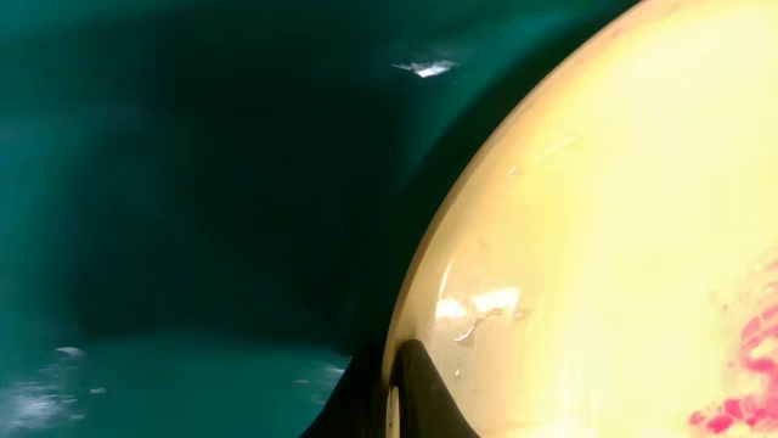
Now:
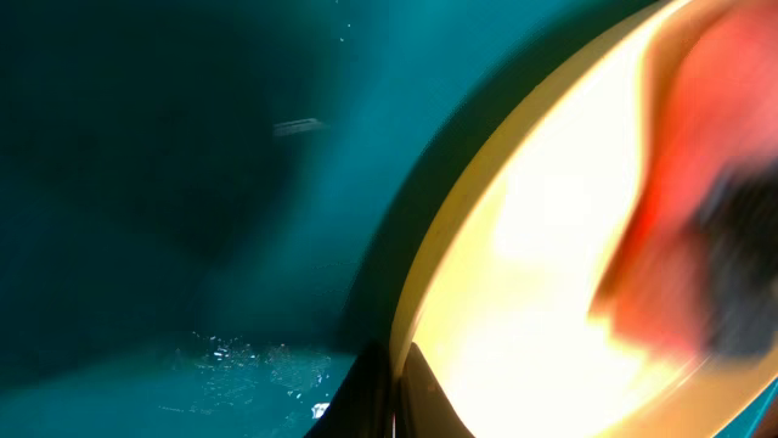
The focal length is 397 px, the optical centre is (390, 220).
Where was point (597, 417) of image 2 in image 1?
out of view
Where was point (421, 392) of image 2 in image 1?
on the gripper
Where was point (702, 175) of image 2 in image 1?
out of view
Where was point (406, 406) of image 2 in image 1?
on the gripper
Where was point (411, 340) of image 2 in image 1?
moved
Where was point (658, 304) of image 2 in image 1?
out of view
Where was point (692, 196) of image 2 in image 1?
out of view
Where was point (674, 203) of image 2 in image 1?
out of view
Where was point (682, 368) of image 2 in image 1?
out of view
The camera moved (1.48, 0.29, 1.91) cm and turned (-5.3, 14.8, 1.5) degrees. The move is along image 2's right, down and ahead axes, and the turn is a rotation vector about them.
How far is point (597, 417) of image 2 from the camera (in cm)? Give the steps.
In image 1: out of view, so can't triangulate
Depth by eye ~ 15.2 cm
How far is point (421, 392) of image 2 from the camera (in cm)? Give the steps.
In image 1: it moves with the camera, so can't triangulate
Depth by eye ~ 6.8 cm
